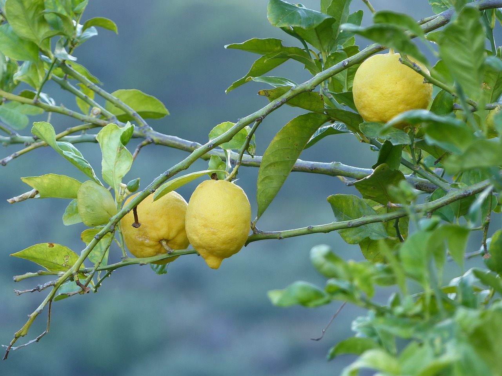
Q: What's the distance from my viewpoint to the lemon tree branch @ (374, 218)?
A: 71.1cm
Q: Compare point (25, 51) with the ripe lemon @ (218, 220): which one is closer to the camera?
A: the ripe lemon @ (218, 220)
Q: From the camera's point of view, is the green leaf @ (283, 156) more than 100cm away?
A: no
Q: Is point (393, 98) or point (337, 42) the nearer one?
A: point (393, 98)
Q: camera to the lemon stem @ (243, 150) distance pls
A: 72.0cm
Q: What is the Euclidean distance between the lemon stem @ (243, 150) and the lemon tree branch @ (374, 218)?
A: 14.7cm
